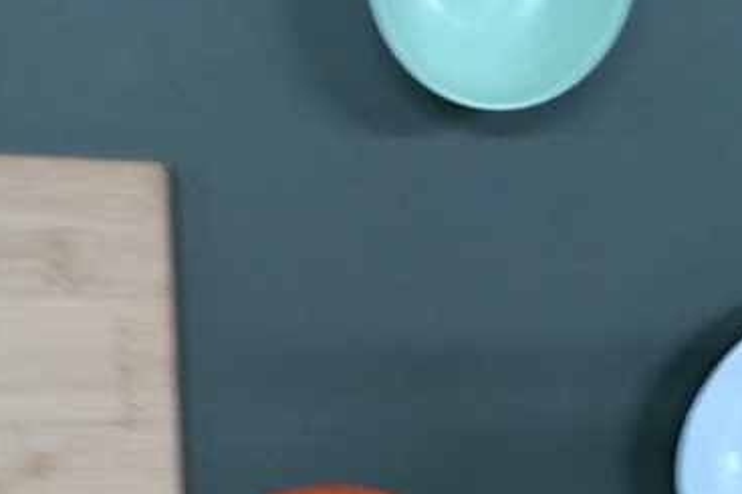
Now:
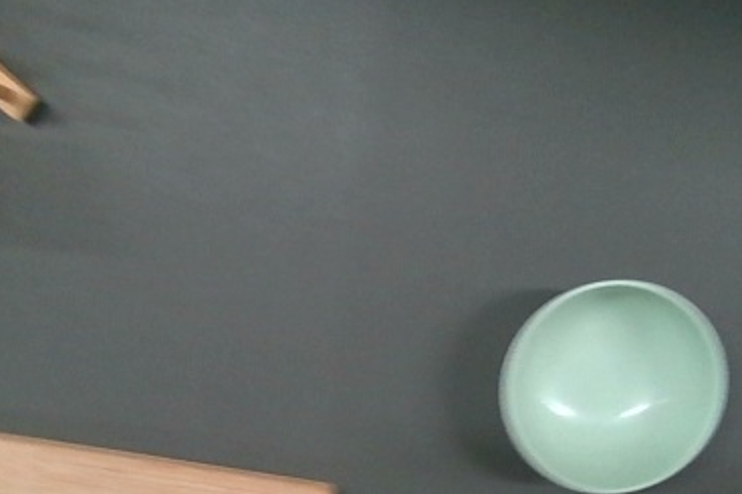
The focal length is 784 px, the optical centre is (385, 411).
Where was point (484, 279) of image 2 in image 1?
out of view
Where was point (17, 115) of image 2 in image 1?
out of view
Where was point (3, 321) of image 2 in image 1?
out of view
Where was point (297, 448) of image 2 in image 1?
[107, 116]
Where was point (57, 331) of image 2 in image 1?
out of view
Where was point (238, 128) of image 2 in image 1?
out of view
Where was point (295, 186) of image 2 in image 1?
out of view
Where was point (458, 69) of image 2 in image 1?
out of view
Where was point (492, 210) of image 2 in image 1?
out of view
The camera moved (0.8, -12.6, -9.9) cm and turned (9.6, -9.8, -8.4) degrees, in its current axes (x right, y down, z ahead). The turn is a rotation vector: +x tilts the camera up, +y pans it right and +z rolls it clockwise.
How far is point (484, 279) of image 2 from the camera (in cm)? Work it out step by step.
Match in image 1: out of view, so can't triangulate
Depth by eye ≈ 52.7 cm
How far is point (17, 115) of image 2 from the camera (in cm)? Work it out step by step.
Match in image 1: out of view, so can't triangulate
Depth by eye ≈ 50.1 cm
